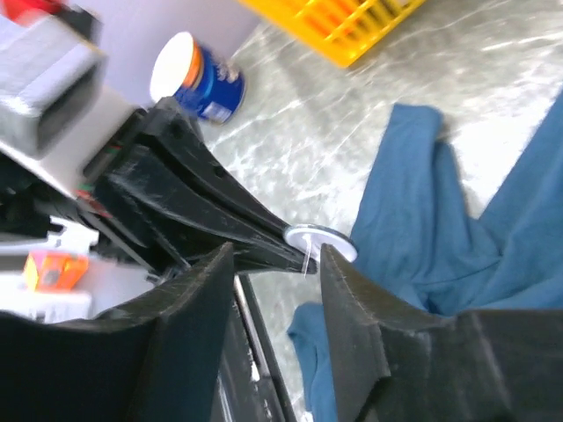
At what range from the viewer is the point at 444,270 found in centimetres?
29.2

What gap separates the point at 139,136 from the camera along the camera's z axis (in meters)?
0.17

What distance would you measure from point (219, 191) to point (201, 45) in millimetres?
383

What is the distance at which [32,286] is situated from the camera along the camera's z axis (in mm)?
726

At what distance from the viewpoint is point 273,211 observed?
45.7cm

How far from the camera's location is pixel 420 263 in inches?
11.72

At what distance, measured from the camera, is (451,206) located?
11.73 inches

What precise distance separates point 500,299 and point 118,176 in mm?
261

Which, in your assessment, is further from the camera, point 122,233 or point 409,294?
point 409,294

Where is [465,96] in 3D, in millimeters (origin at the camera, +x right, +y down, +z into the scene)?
(170, -108, 328)

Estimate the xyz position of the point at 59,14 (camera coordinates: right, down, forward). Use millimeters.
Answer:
(-86, -73, 129)

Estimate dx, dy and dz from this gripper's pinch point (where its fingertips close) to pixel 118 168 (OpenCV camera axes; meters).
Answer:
(-0.074, -0.038, 0.011)

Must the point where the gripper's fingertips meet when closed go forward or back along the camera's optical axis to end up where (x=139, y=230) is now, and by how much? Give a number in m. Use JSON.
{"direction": "forward", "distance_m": 0.035}

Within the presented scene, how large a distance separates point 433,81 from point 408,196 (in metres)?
0.12

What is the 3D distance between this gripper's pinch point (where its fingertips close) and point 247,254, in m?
0.07

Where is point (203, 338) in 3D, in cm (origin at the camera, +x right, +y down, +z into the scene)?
(-2.5, 3.9, 10.3)

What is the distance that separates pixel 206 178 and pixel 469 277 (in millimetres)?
220

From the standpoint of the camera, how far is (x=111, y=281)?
27.28 inches

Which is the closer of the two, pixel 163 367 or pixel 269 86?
pixel 163 367

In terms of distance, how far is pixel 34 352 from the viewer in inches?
1.61

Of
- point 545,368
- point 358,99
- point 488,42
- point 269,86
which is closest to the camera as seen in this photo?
point 545,368

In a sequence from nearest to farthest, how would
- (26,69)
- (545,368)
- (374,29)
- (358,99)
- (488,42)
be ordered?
1. (545,368)
2. (26,69)
3. (488,42)
4. (374,29)
5. (358,99)

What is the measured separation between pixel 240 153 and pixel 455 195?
1.044 ft

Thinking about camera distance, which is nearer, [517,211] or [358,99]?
[517,211]

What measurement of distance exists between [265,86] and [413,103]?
0.783 feet

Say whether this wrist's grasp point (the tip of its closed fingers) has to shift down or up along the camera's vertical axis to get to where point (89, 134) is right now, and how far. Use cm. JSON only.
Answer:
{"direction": "up", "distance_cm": 5.5}

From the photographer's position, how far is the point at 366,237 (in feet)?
1.18
